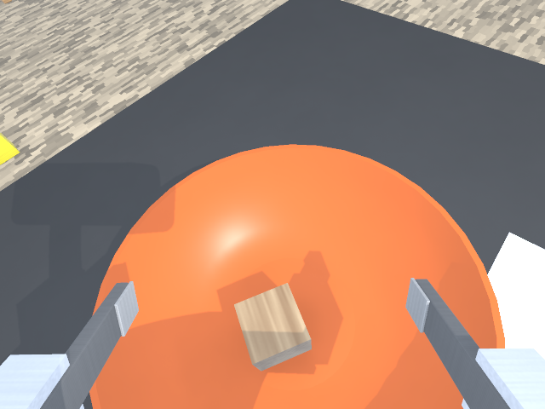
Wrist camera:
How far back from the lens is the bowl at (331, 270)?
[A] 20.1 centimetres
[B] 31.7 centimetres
[A]

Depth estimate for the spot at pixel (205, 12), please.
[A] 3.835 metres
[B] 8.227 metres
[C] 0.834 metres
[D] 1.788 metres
[D]

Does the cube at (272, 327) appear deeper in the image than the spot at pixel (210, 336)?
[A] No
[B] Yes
[A]

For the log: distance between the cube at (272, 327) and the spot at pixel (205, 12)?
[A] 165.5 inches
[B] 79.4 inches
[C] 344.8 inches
[B]

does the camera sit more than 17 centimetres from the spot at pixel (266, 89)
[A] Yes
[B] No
[A]

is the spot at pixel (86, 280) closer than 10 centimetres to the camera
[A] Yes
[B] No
[B]

